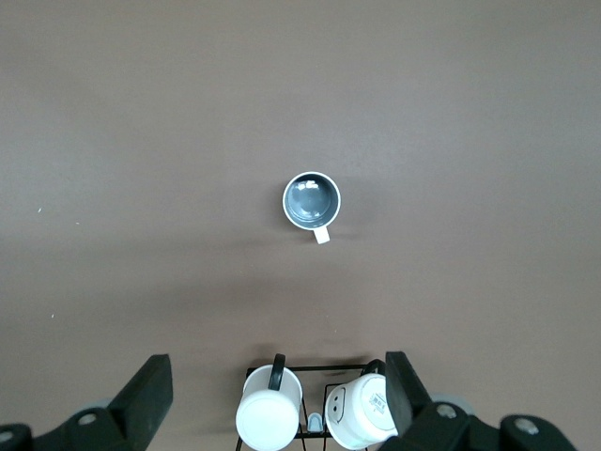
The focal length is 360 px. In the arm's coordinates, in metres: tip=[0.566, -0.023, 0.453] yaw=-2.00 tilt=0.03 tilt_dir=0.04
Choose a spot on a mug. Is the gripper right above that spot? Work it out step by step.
Mug: at (360, 422)
Spot straight below the gripper: (297, 238)
Offset right in the image ~ 0.082 m
Offset up in the image ~ -0.230 m
Image right, in the arm's axes = (cos(yaw), sin(yaw)) = (cos(-2.00), sin(-2.00)) = (-0.416, -0.909)
Image up, in the arm's axes = (-sin(yaw), cos(yaw)) = (0.909, -0.416)
Move = offset right * image right + offset up * image up = 0.082 * (-0.416, -0.909) + (-0.230) * (0.909, -0.416) = (-0.243, 0.021) m
Target = tip + move = (0.566, -0.023) + (-0.243, 0.021) = (0.323, -0.002) m
Length of the move = sqrt((-0.243)**2 + 0.021**2) = 0.244 m
Lined up (within 0.02 m)? 0.244 >= 0.02, so no
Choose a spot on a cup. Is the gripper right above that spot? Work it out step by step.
Cup: at (272, 394)
Spot straight below the gripper: (297, 238)
Offset right in the image ~ -0.036 m
Offset up in the image ~ -0.199 m
Image right, in the arm's axes = (cos(yaw), sin(yaw)) = (cos(-2.00), sin(-2.00)) = (-0.416, -0.909)
Image up, in the arm's axes = (-sin(yaw), cos(yaw)) = (0.909, -0.416)
Move = offset right * image right + offset up * image up = -0.036 * (-0.416, -0.909) + (-0.199) * (0.909, -0.416) = (-0.166, 0.116) m
Target = tip + move = (0.566, -0.023) + (-0.166, 0.116) = (0.400, 0.093) m
Length of the move = sqrt((-0.166)**2 + 0.116**2) = 0.203 m
Lined up (within 0.02 m)? 0.203 >= 0.02, so no
